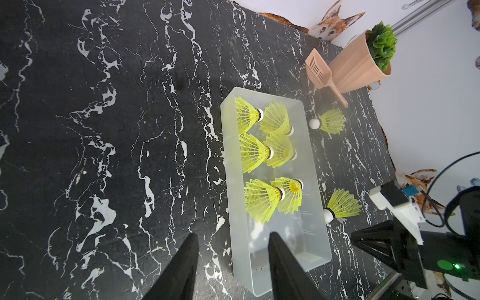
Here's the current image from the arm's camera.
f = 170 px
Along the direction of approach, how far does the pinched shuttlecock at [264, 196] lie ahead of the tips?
14.8 cm
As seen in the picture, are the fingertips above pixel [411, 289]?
Yes
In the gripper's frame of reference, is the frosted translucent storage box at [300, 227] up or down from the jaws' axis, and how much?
20.9 cm down
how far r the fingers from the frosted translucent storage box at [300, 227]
30.7 cm
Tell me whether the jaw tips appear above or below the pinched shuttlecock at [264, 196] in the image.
Below
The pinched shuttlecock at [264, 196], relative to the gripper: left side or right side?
Right
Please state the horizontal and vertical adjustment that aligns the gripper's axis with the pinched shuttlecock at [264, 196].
4.8 cm right and 10.4 cm down
